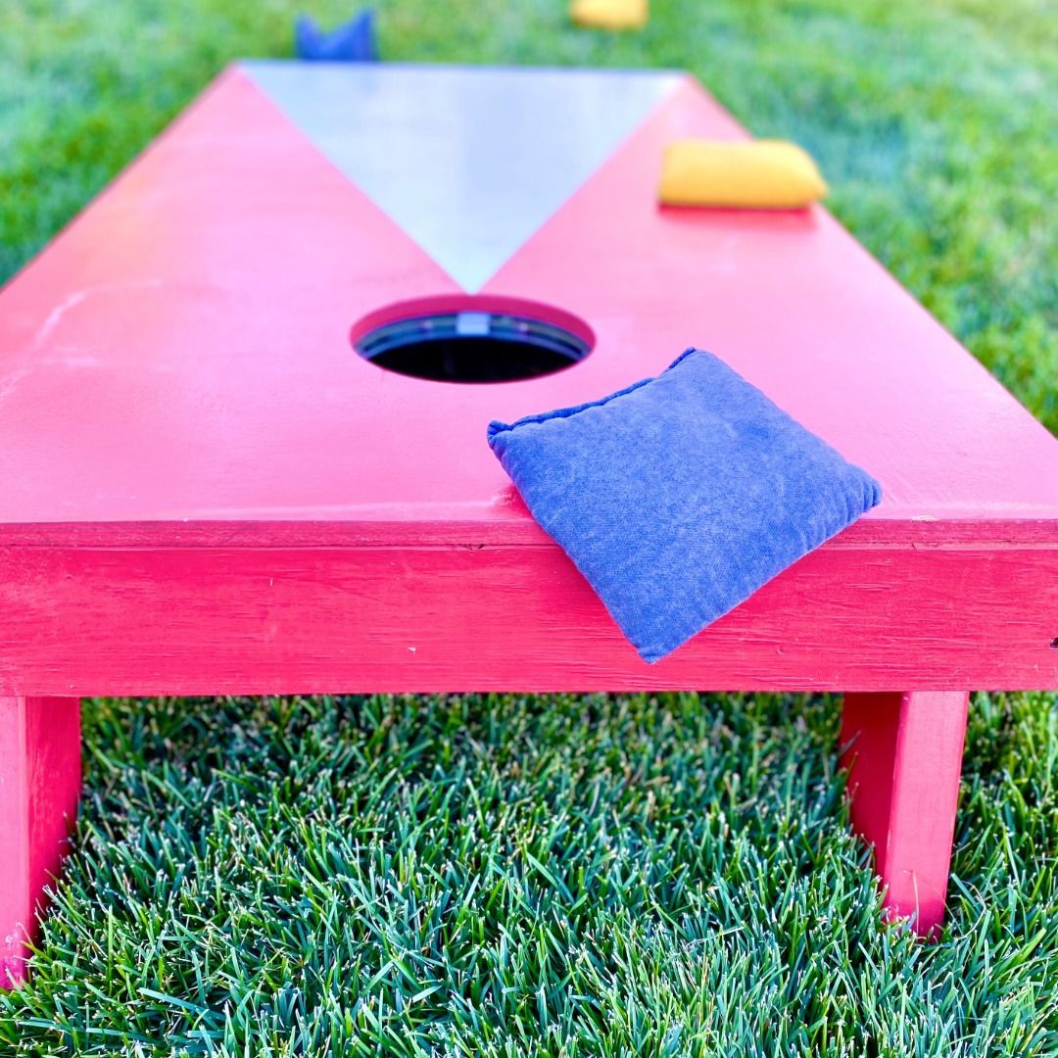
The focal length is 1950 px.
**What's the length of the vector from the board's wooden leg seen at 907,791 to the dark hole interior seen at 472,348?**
44.6 cm

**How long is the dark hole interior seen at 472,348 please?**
14.5 cm

